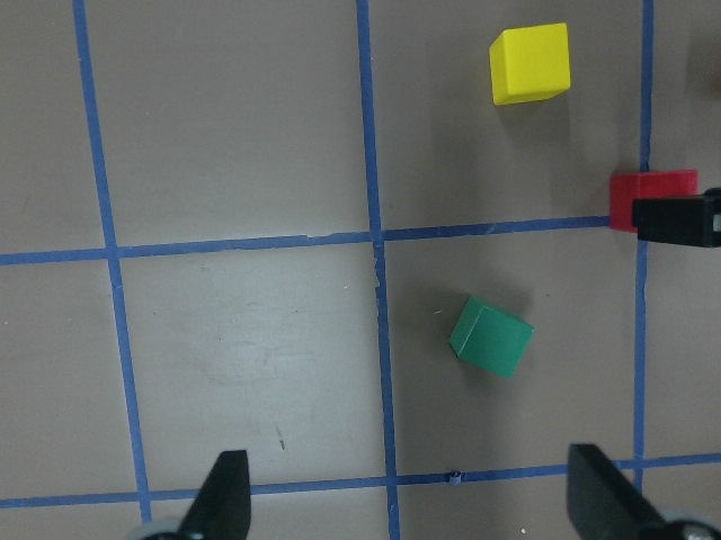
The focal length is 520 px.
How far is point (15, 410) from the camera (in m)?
0.49
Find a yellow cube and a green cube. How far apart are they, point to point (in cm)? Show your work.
Yellow cube: pixel (530, 56), depth ≈ 40.6 cm
Green cube: pixel (489, 338), depth ≈ 43.7 cm
Gap across the image ≈ 22.5 cm
Depth gap = 43.7 - 40.6 = 3.1 cm
Total distance = √(gap across the image² + depth gap²) = √(22.5² + 3.1²) = 22.7 cm
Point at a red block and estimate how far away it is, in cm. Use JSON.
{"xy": [667, 182], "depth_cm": 41.8}
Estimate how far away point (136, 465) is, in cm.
50.2
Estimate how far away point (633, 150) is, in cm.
46.3
